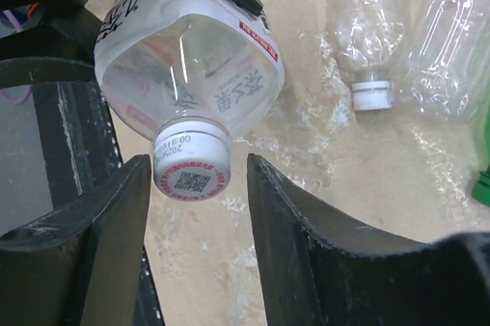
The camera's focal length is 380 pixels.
The side-to-side move that centers the gripper on the green bottle is 20.5 cm right.
